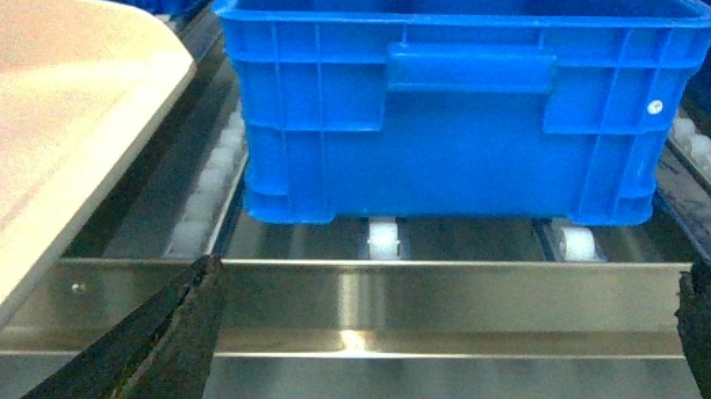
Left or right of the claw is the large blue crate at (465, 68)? Right.
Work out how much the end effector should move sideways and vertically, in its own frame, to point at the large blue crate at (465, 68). Right by 40 millimeters; down by 56 millimeters.
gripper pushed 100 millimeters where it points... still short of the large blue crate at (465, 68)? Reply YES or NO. YES.
